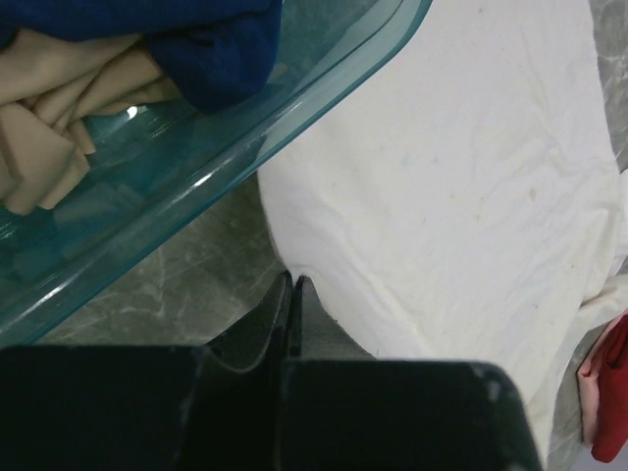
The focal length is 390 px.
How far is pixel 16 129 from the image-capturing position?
132 mm

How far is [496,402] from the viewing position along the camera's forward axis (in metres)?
0.03

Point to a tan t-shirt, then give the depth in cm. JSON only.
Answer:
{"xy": [59, 108], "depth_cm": 14.3}

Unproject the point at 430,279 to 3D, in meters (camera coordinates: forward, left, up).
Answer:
(0.351, -0.108, -0.038)

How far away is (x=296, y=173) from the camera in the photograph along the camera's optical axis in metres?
0.25

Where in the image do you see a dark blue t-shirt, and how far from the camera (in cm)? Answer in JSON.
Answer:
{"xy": [196, 39], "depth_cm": 14.9}

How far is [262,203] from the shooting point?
0.800 feet

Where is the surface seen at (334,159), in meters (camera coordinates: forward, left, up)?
(0.265, -0.015, 0.054)

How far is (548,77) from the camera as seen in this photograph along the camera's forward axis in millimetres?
385

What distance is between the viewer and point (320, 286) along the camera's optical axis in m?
0.28

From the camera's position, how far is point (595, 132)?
0.46 meters

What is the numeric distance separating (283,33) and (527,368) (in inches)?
19.03

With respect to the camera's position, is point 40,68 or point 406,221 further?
point 406,221

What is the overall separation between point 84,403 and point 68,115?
15.6 cm

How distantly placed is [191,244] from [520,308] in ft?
1.28

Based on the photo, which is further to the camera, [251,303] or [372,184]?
[372,184]

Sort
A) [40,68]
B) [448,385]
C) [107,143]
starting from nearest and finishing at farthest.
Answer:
[448,385]
[40,68]
[107,143]

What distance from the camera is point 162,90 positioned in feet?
0.57

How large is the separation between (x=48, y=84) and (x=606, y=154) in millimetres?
581
